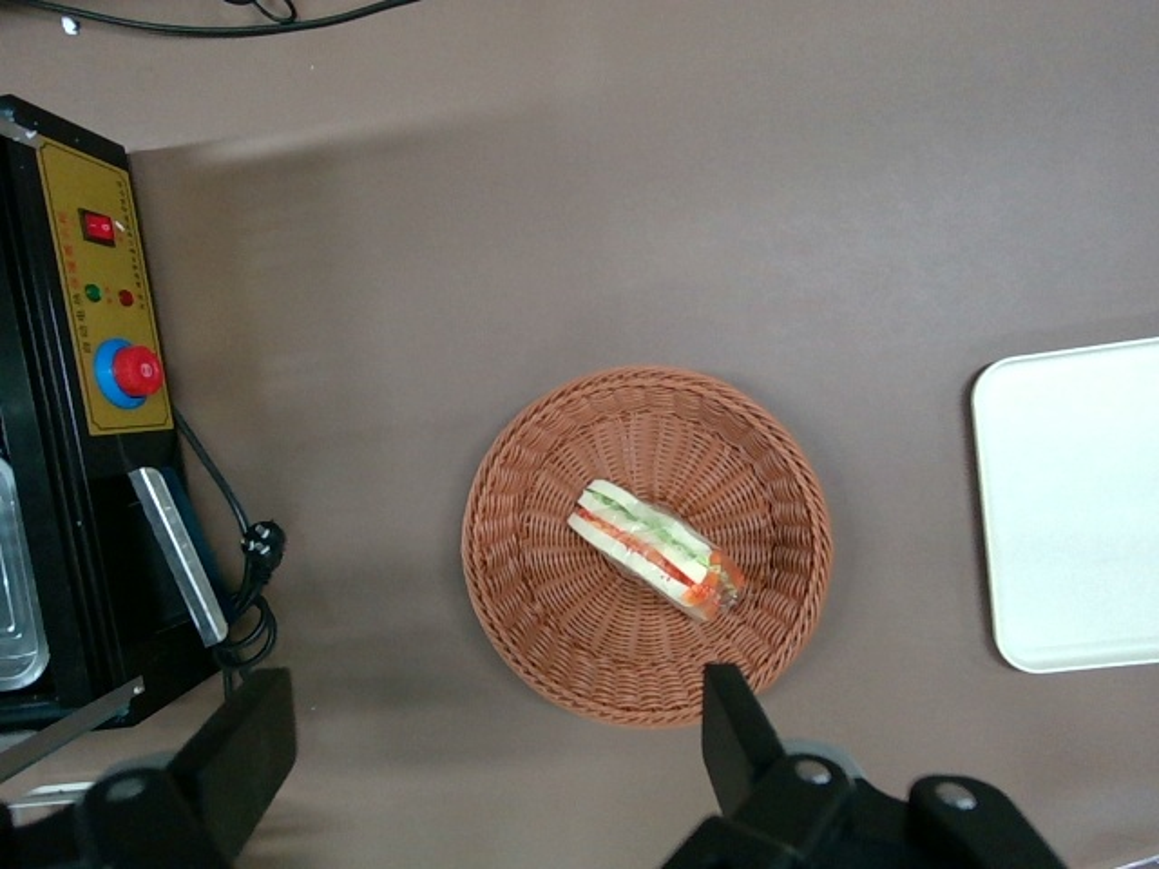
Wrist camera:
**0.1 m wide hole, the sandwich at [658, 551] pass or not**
yes

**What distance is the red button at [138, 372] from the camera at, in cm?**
It's roughly 58.2 cm from the lens.

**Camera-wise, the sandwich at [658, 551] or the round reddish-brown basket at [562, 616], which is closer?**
Going with the sandwich.

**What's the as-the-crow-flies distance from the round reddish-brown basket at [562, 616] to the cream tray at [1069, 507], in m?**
About 0.433 m apart.

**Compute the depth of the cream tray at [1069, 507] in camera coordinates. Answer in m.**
The depth is 0.576 m.

